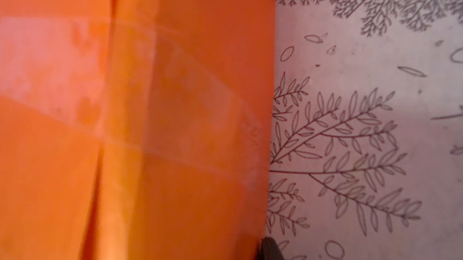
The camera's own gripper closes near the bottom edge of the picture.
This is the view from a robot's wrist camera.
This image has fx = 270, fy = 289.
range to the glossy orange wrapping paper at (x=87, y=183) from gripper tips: 61mm
